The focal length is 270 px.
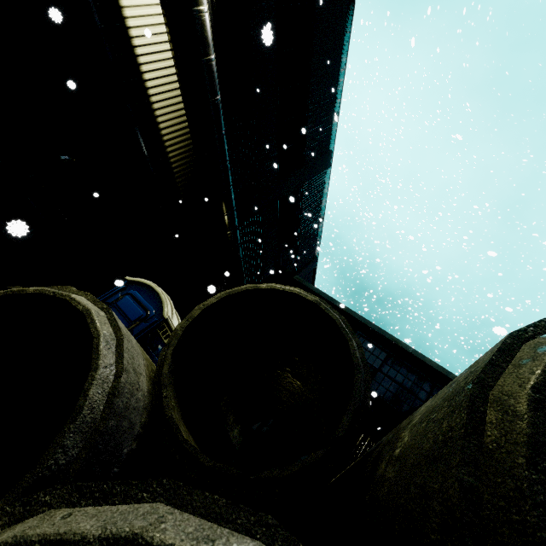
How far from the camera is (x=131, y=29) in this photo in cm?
620

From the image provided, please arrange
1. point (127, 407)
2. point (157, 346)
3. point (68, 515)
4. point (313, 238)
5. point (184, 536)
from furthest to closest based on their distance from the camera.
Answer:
1. point (313, 238)
2. point (157, 346)
3. point (127, 407)
4. point (68, 515)
5. point (184, 536)

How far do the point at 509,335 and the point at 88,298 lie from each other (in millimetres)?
2962

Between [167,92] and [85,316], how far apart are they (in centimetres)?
753

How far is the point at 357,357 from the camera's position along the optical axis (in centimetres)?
260

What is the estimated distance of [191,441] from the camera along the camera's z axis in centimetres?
243

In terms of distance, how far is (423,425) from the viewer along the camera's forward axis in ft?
4.29

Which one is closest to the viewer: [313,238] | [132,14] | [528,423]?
[528,423]

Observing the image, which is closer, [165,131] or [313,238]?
[165,131]

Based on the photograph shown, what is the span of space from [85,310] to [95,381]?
66 cm

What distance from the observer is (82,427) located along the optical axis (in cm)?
169

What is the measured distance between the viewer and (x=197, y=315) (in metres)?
2.96

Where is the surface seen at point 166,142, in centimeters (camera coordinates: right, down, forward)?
(-314, -385, 807)

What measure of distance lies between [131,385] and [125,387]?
0.09 metres

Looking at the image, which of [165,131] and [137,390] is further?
[165,131]

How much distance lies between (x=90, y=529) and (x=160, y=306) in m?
5.05

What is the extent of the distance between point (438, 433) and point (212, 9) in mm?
10058

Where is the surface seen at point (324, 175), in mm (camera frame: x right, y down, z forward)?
(3007, -5691, 15906)

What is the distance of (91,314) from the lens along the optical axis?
2201mm

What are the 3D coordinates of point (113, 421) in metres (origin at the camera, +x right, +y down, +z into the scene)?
(-1.07, 1.00, 1.83)

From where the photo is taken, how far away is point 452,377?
795cm

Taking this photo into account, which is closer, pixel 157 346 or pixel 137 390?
pixel 137 390

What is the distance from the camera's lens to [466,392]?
1.02 metres
